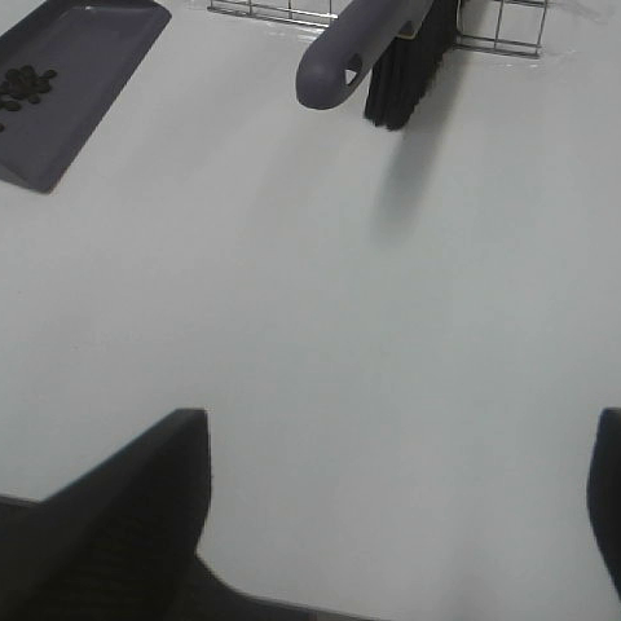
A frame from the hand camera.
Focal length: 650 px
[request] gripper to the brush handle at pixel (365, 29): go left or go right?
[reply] left
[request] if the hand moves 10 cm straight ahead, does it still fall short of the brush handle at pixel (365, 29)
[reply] yes
